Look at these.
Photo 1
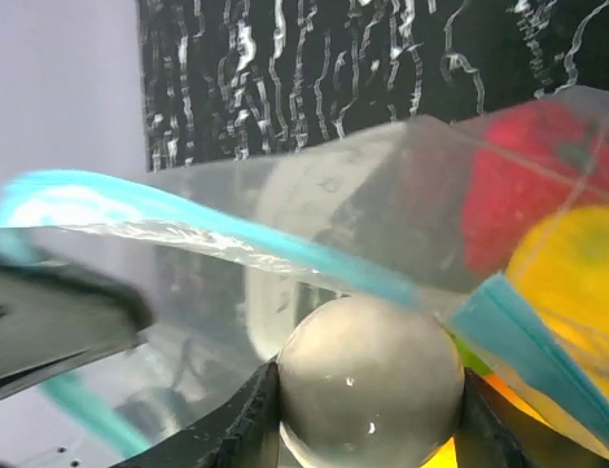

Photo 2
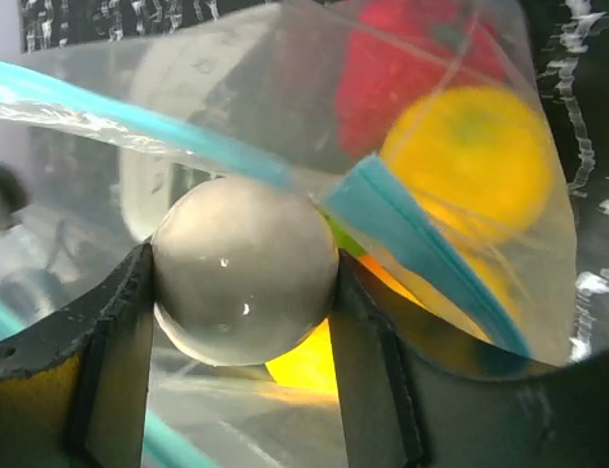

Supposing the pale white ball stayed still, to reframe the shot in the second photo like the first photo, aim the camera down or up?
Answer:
up
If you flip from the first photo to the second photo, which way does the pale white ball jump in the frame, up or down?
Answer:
up
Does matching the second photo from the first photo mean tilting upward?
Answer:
no
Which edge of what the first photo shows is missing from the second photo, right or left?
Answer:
left
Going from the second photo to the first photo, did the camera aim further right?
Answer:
no
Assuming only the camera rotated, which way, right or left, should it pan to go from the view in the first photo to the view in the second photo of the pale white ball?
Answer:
right
